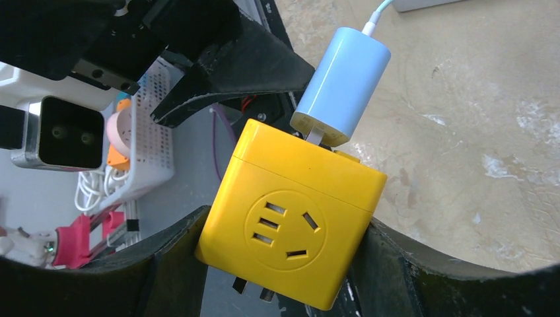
Side to side, the width of the yellow cube socket at (294, 205) is about 5.5cm.
The estimated depth of the yellow cube socket at (294, 205) from the camera is 10.5cm.
